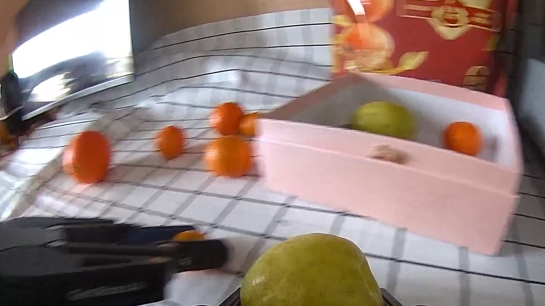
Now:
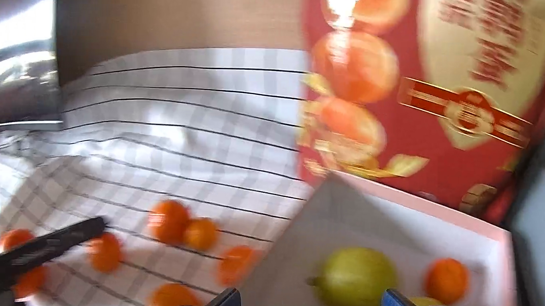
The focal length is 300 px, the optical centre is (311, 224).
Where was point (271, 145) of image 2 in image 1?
[311, 78]
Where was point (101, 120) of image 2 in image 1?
[164, 81]
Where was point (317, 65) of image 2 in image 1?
[339, 7]
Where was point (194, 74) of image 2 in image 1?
[245, 36]
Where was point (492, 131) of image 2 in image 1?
[469, 22]
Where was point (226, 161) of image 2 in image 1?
[275, 92]
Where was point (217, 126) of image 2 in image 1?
[266, 67]
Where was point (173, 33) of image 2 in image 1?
[226, 7]
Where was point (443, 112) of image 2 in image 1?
[430, 15]
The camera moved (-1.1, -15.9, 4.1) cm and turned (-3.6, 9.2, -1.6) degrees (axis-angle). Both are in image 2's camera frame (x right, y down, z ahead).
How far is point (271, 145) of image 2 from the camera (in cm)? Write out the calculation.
In image 1: (311, 78)
Lens distortion: too large to triangulate
Depth ≈ 38.3 cm
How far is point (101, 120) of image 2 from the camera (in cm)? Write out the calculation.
In image 1: (164, 81)
Lens distortion: too large to triangulate
Depth ≈ 40.5 cm
